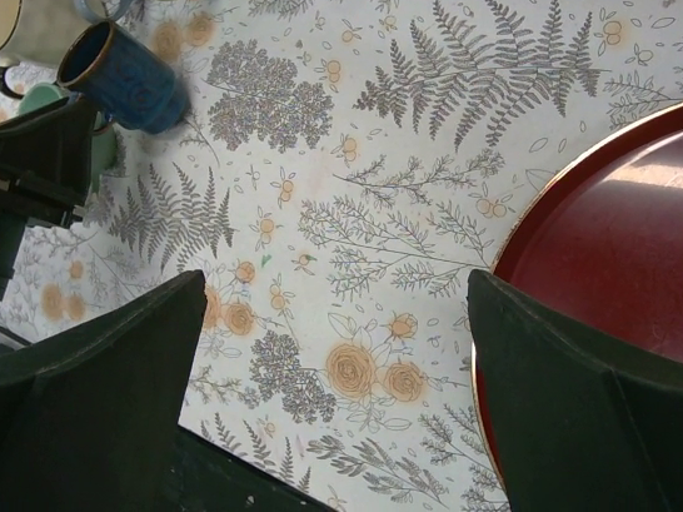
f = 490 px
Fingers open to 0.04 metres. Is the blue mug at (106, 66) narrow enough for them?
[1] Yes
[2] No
2
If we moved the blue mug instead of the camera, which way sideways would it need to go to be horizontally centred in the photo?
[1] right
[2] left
1
